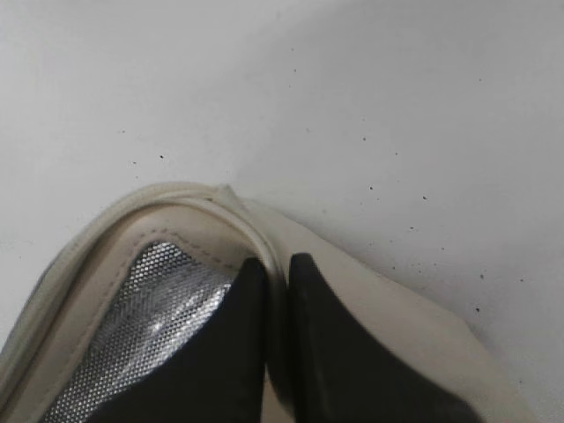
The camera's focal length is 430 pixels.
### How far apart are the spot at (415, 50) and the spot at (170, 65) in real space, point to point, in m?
It comes to 0.179 m.

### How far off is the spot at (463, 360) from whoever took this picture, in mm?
About 261 mm from the camera.

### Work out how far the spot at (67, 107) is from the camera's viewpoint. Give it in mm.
Estimated at 339 mm.

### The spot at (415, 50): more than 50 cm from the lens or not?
No.

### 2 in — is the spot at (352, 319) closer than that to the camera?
No.

